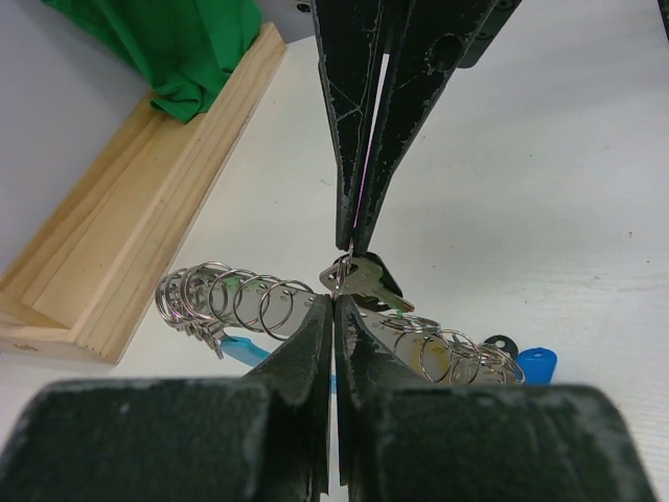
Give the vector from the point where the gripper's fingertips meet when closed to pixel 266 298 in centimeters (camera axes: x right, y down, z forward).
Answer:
(-2.5, -0.1, 0.1)

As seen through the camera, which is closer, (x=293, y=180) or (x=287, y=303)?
(x=287, y=303)

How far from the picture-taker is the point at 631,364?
0.726 feet

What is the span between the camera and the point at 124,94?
682mm

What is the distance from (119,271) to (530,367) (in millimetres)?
372

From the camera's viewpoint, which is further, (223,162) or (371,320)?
(223,162)

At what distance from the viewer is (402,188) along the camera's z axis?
1.233ft

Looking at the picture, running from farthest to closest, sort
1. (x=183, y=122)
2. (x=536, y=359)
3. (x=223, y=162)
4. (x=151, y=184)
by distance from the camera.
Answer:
1. (x=183, y=122)
2. (x=151, y=184)
3. (x=223, y=162)
4. (x=536, y=359)

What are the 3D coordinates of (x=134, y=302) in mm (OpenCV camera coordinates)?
(-211, 54, 414)

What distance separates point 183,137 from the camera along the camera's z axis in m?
0.644

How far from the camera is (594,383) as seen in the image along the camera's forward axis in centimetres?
22.3

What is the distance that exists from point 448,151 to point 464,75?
11.9cm

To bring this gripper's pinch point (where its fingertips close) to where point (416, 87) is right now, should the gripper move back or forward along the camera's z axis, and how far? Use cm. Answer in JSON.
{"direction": "back", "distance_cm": 4.0}

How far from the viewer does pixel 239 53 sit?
624mm

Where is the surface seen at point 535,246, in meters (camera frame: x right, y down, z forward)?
(0.138, -0.003, 0.287)

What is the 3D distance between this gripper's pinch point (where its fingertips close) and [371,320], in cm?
1.7

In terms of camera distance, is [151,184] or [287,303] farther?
[151,184]

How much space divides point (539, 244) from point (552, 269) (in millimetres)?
22

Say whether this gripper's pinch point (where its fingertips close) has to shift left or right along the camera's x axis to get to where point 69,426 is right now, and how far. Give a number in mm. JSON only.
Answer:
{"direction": "left", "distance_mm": 19}

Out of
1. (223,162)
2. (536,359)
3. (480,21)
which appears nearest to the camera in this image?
(480,21)

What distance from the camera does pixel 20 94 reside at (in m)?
0.547

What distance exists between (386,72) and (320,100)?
1.501 ft

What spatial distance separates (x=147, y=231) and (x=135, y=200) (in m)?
0.181

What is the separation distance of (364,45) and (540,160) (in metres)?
0.278

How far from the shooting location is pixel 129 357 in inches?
15.52

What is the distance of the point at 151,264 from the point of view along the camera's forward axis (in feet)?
1.425

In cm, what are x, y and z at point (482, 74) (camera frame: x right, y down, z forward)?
(15.0, -18.6, 43.0)
